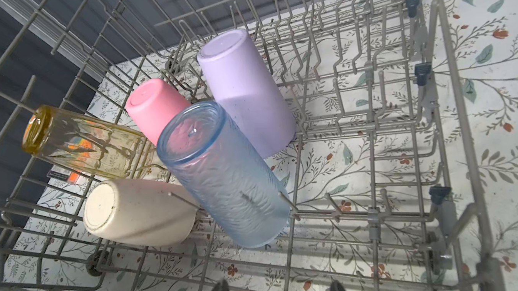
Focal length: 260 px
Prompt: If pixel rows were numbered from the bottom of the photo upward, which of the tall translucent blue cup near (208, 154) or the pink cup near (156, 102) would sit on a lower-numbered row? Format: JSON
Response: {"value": "the tall translucent blue cup"}

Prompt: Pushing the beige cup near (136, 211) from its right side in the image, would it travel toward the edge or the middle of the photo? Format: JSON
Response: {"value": "the edge"}

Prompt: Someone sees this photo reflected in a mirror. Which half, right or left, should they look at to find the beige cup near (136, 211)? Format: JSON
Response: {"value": "right"}

